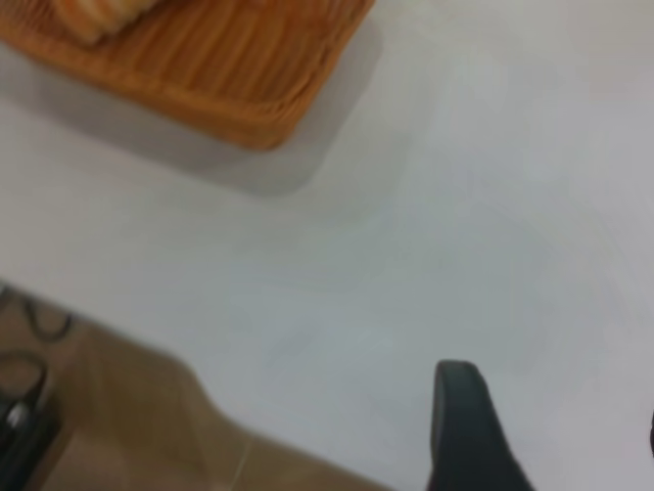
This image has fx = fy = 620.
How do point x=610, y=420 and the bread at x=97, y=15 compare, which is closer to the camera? point x=610, y=420
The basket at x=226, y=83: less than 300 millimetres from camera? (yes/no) no
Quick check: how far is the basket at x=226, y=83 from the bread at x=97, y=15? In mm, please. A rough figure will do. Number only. 107
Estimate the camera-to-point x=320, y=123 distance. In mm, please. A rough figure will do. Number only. 499
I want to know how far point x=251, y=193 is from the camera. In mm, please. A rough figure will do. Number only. 472
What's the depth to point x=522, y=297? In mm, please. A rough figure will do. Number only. 447
